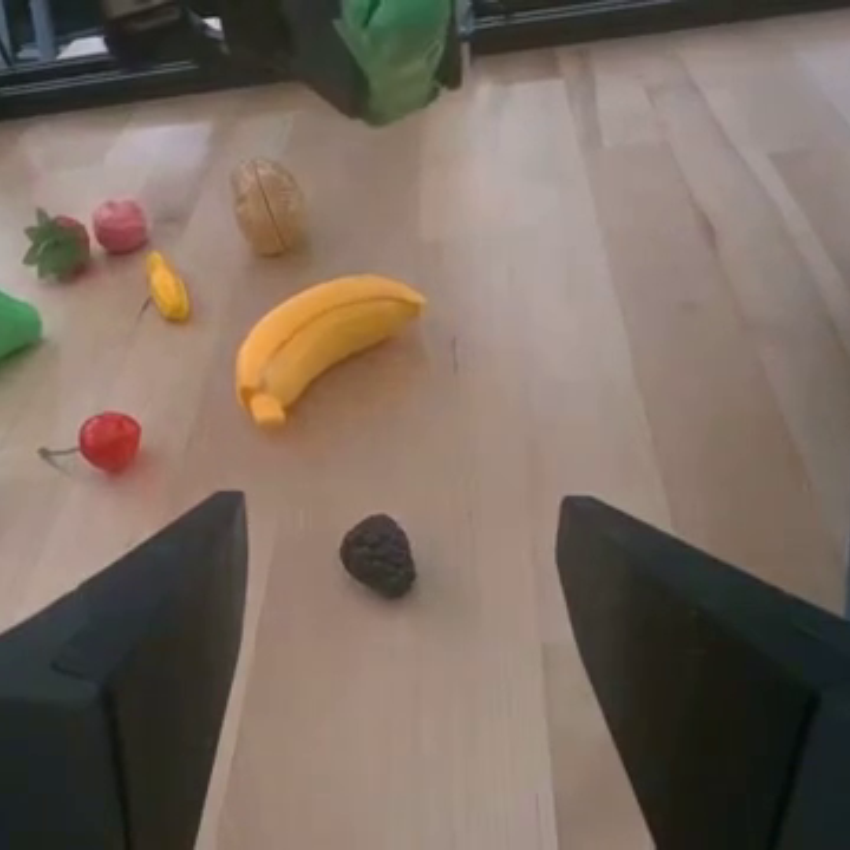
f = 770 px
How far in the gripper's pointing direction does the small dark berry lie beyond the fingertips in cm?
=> Estimated 13.1 centimetres.
